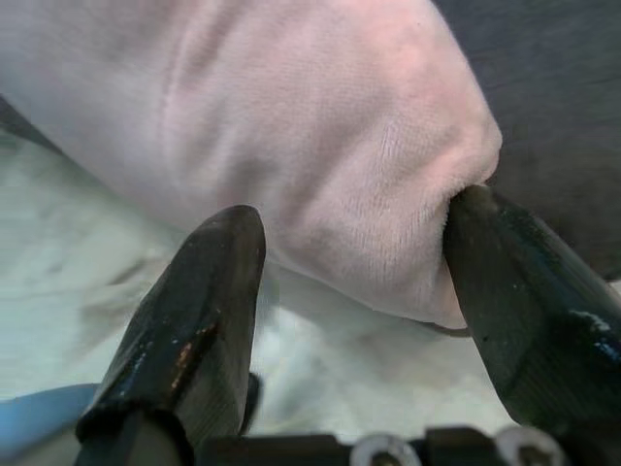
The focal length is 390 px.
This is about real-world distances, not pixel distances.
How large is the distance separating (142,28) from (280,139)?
0.172ft

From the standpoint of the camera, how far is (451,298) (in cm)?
10.2

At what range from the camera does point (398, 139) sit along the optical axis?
0.089 m

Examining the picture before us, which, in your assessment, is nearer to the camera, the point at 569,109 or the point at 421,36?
the point at 421,36

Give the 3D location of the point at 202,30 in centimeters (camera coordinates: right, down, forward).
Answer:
(-2.7, -4.9, 9.9)

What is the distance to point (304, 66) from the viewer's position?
9.3 centimetres

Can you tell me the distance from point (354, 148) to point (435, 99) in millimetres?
22

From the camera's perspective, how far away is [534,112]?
224mm

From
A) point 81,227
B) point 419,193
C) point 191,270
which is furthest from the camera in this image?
point 81,227

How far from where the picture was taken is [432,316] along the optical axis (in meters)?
0.105

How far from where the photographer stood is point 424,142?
3.50 inches

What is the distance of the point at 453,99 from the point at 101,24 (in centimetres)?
10.1

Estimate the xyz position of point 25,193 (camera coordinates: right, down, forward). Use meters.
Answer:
(-0.666, -0.071, 0.918)

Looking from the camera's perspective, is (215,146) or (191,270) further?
(215,146)

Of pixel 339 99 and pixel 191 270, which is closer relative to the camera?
pixel 191 270

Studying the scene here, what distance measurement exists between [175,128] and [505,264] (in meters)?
0.093

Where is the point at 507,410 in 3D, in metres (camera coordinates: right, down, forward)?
(0.037, 0.034, 0.070)

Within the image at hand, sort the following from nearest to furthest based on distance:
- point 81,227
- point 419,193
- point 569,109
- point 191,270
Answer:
point 191,270
point 419,193
point 569,109
point 81,227

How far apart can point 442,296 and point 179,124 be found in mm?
87

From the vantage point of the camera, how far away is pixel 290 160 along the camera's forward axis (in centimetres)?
9.8

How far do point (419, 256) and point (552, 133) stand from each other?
0.574 feet

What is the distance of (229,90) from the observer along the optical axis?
3.97 inches

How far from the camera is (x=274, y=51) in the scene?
9.5 cm
